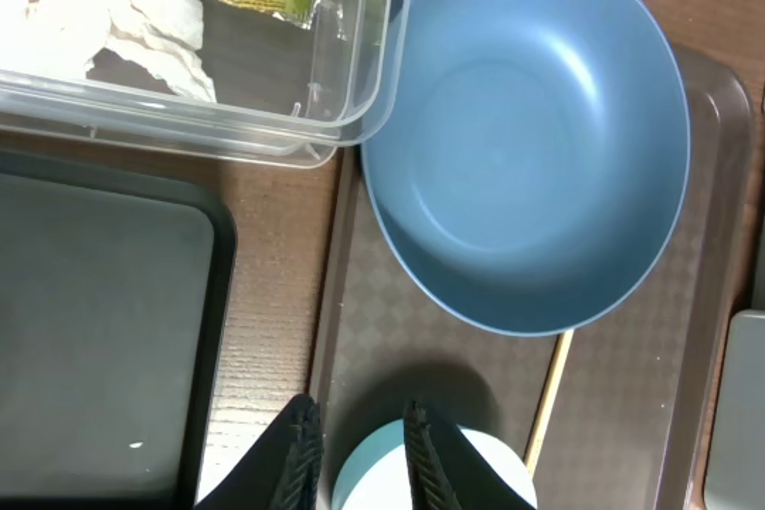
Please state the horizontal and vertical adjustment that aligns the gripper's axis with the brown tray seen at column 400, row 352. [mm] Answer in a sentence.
Shift 26 millimeters right and 102 millimeters down.

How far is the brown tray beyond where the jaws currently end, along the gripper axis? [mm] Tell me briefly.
About 153 millimeters, forward only.

